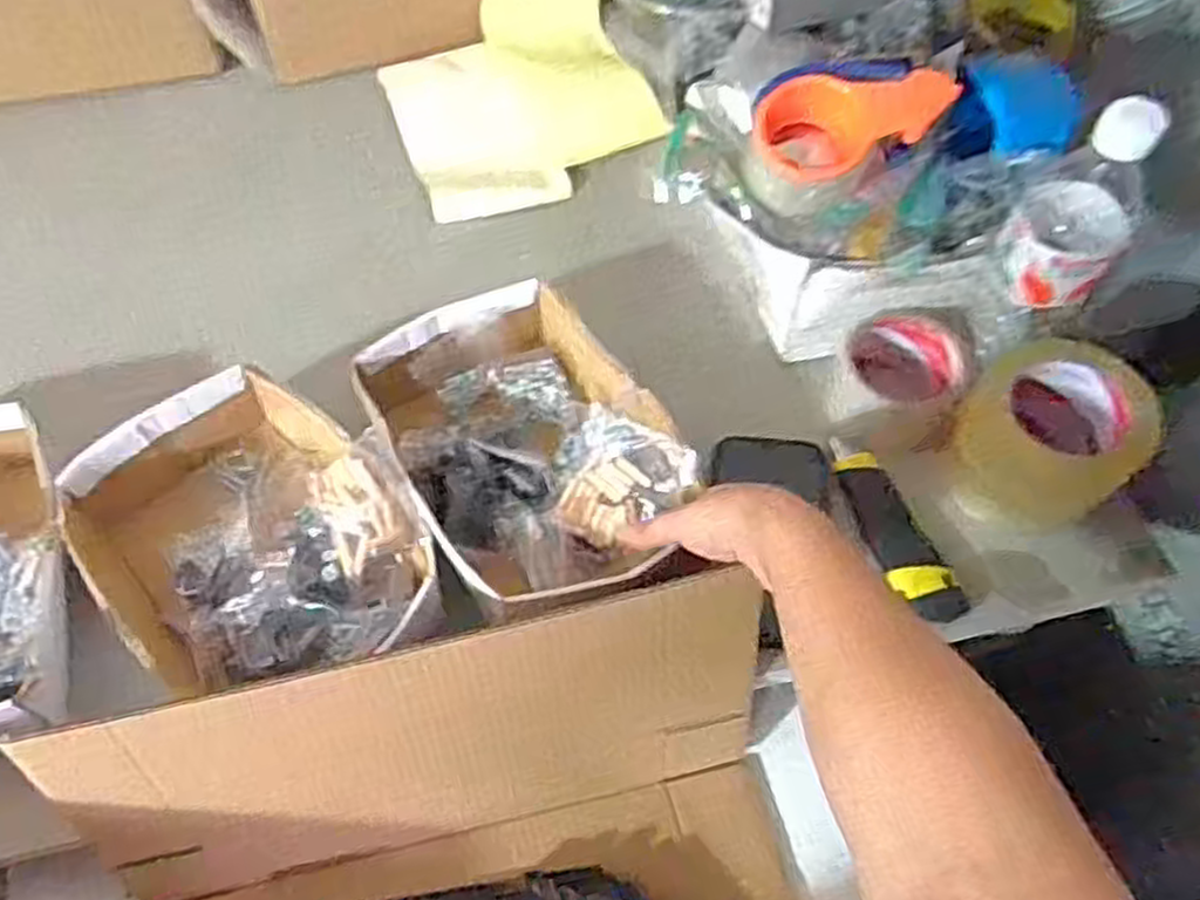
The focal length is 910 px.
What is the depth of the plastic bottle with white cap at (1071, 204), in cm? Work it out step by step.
Edges: (1163, 105), (1010, 303)
Real span ≈ 15.1 cm
Span in pixels = √((1163 − 1010)² + (303 − 105)²) = 250 px
Depth = focal length × real span / span in pixels = 910 × 15.1 / 250 = 55.0 cm
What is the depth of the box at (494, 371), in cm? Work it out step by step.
Edges: (460, 299), (618, 586)
Real span ≈ 23.3 cm
Span in pixels = √((618 − 460)² + (586 − 299)²) = 328 px
Depth = focal length × real span / span in pixels = 910 × 23.3 / 328 = 64.6 cm
